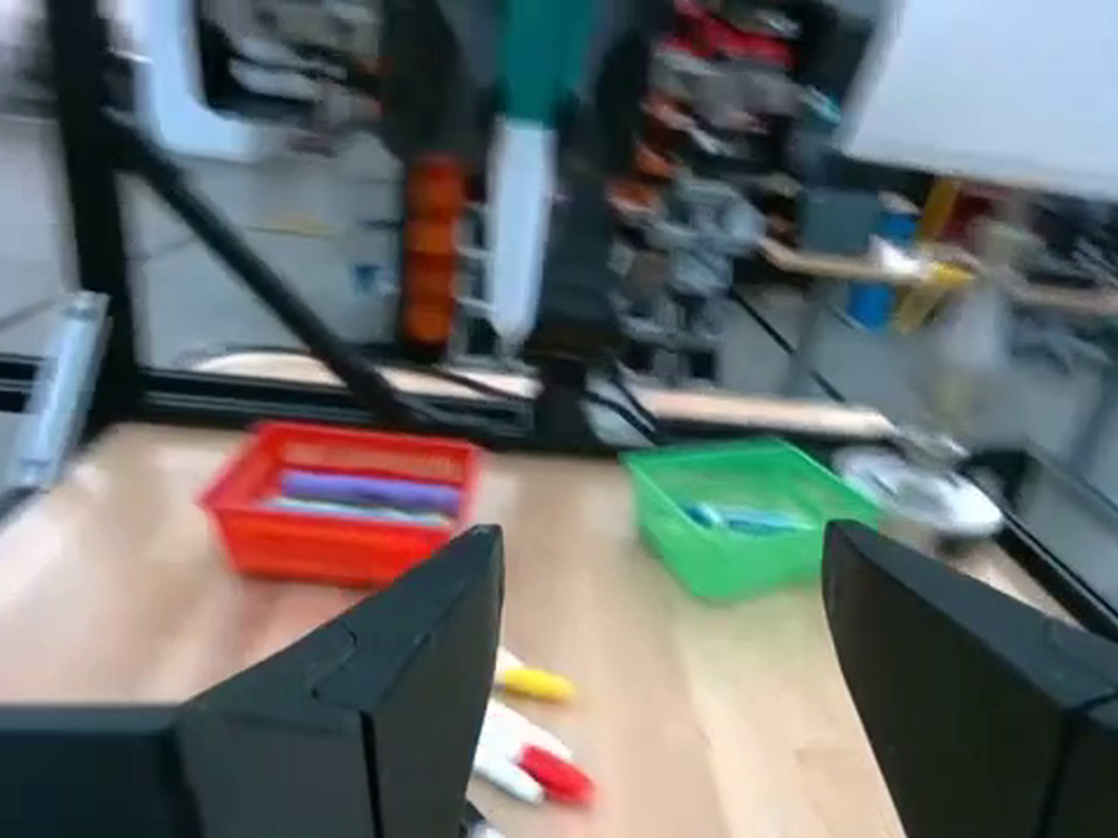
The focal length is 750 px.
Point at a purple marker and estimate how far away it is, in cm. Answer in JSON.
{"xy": [303, 485], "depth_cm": 50.0}
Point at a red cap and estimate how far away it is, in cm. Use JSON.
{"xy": [562, 778], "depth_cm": 34.1}
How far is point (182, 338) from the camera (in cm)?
279.1
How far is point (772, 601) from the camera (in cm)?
50.3
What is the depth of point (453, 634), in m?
0.079
